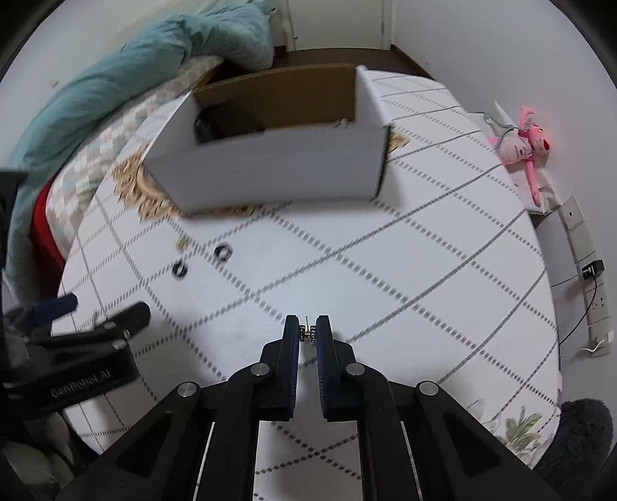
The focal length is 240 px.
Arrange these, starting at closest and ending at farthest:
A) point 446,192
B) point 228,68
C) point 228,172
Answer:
point 228,172 < point 446,192 < point 228,68

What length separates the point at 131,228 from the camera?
20.2cm

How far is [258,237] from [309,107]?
0.153m

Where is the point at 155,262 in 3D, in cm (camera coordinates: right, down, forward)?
(-13.3, 0.0, 18.0)

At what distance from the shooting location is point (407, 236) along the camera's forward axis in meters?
0.165

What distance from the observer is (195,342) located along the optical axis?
14.8cm

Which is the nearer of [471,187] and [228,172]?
[228,172]

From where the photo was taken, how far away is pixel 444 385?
119mm

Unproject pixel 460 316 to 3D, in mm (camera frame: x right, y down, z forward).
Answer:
(105, 38, 136)

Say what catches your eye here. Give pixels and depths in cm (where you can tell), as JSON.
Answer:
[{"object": "white patterned tablecloth", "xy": [386, 270], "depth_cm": 15.6}, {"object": "pink plush toy", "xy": [521, 143]}, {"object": "dark fluffy cushion", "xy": [579, 436]}, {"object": "open white cardboard box", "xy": [270, 170], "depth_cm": 15.3}, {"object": "small gold-and-silver earring", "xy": [307, 333], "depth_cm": 14.0}]

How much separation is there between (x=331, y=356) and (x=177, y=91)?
26.65 inches

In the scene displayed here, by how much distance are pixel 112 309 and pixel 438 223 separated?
0.975 ft

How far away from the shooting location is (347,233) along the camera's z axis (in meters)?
0.171

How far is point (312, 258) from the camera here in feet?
0.544

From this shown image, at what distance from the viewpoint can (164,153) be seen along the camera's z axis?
0.517 ft

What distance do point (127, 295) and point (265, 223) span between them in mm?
144

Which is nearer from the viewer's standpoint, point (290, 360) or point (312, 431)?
point (290, 360)

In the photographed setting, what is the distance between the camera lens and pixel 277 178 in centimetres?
16.1
